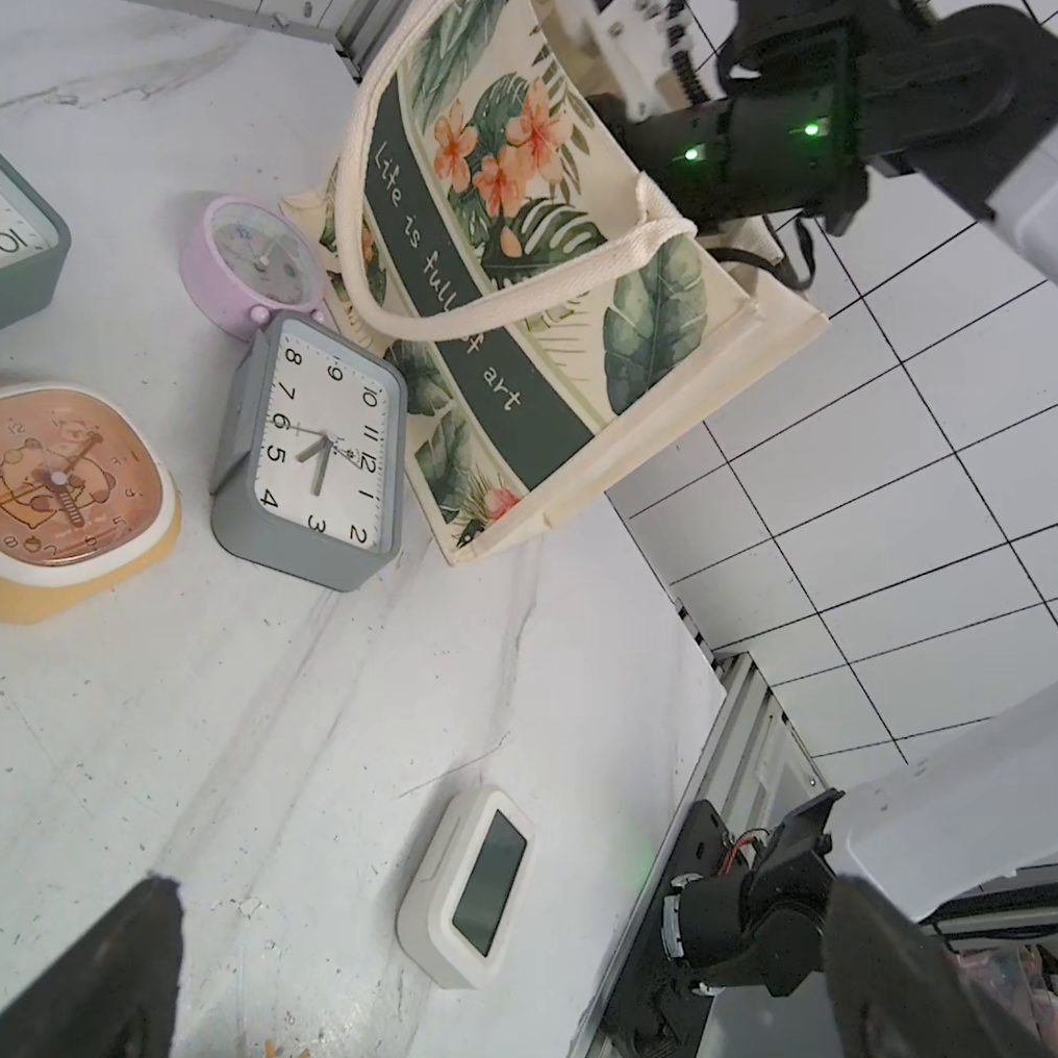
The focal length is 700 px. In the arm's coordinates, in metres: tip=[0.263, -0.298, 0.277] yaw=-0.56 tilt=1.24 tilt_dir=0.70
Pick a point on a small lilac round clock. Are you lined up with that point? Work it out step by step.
Small lilac round clock: at (253, 276)
Spot straight below the gripper: (3, 1014)
Offset right in the image ~ -0.004 m
Offset up in the image ~ 0.351 m
Image right, in the arm's axes = (cos(yaw), sin(yaw)) = (cos(-0.56), sin(-0.56)) = (0.847, -0.531)
Image up, in the arm's axes = (-sin(yaw), cos(yaw)) = (0.531, 0.847)
Move = offset right * image right + offset up * image up = -0.004 * (0.847, -0.531) + 0.351 * (0.531, 0.847) = (0.183, 0.299) m
Goal = tip + move = (0.263, -0.298) + (0.183, 0.299) = (0.446, 0.001) m
Distance to move = sqrt(0.183**2 + 0.299**2) = 0.351 m
Lined up (within 0.02 m)? 0.351 >= 0.02, so no
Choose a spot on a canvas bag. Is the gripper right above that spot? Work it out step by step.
Canvas bag: at (524, 276)
Spot straight below the gripper: (3, 1014)
Offset right in the image ~ 0.100 m
Offset up in the image ~ 0.311 m
Image right, in the arm's axes = (cos(yaw), sin(yaw)) = (cos(-0.56), sin(-0.56)) = (0.847, -0.531)
Image up, in the arm's axes = (-sin(yaw), cos(yaw)) = (0.531, 0.847)
Move = offset right * image right + offset up * image up = 0.100 * (0.847, -0.531) + 0.311 * (0.531, 0.847) = (0.250, 0.210) m
Goal = tip + move = (0.263, -0.298) + (0.250, 0.210) = (0.513, -0.088) m
Distance to move = sqrt(0.250**2 + 0.210**2) = 0.326 m
Lined up (within 0.02 m)? 0.326 >= 0.02, so no
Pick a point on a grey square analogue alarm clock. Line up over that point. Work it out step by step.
Grey square analogue alarm clock: at (308, 458)
Spot straight below the gripper: (3, 1014)
Offset right in the image ~ 0.052 m
Offset up in the image ~ 0.244 m
Image right, in the arm's axes = (cos(yaw), sin(yaw)) = (cos(-0.56), sin(-0.56)) = (0.847, -0.531)
Image up, in the arm's axes = (-sin(yaw), cos(yaw)) = (0.531, 0.847)
Move = offset right * image right + offset up * image up = 0.052 * (0.847, -0.531) + 0.244 * (0.531, 0.847) = (0.174, 0.179) m
Goal = tip + move = (0.263, -0.298) + (0.174, 0.179) = (0.437, -0.119) m
Distance to move = sqrt(0.174**2 + 0.179**2) = 0.250 m
Lined up before moving (within 0.02 m)? 0.250 >= 0.02, so no
